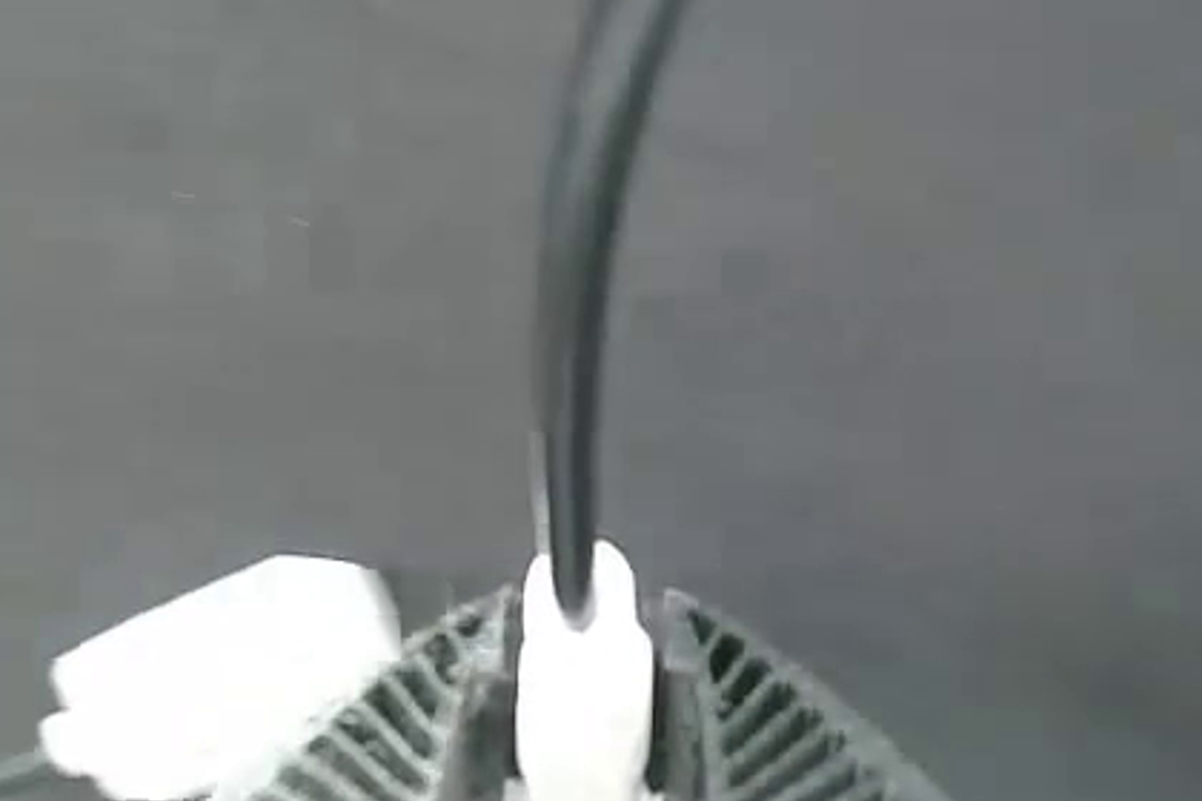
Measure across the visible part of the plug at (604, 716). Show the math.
True span ≈ 1.3 cm
Edges: (516, 716), (653, 716)
Span in pixels = 653 - 516 = 137 px
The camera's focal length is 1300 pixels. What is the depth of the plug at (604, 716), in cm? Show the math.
Distance from the camera = focal length × true span / span in pixels = 1300 × 1.3 / 137 = 12.3 cm
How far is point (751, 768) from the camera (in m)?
0.106
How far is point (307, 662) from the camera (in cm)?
23.2
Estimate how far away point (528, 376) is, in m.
0.256
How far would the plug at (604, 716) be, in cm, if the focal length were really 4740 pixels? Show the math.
Distance from the camera = focal length × true span / span in pixels = 4740 × 1.3 / 137 = 45.0 cm
